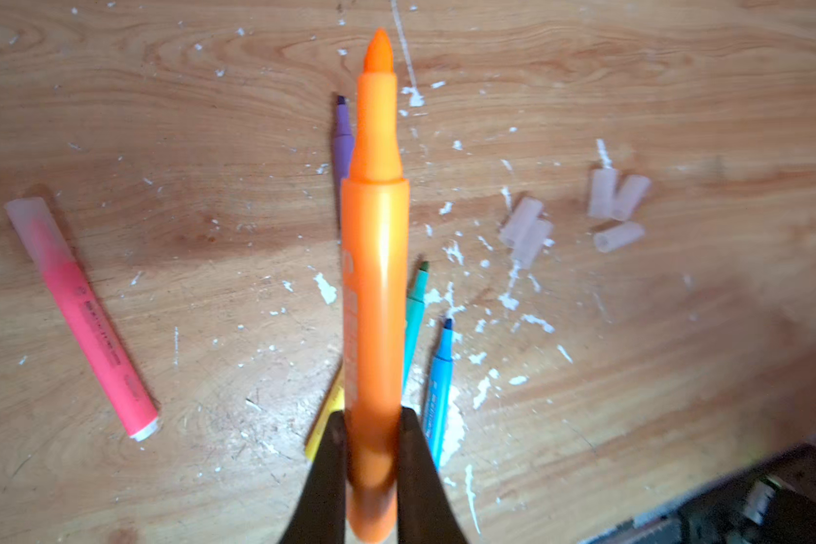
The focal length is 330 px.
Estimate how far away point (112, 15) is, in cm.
18.5
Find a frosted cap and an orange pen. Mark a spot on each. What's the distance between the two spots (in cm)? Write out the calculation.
Frosted cap: at (29, 214), depth ≈ 16.6 cm
Orange pen: at (376, 188), depth ≈ 6.9 cm
Difference across the image ≈ 17.3 cm
Depth difference = 16.6 - 6.9 = 9.7 cm
Total distance = sqrt(difference across the image^2 + depth difference^2) = sqrt(17.3^2 + 9.7^2) = 19.8 cm
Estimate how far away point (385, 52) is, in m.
0.07
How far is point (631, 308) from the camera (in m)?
0.28
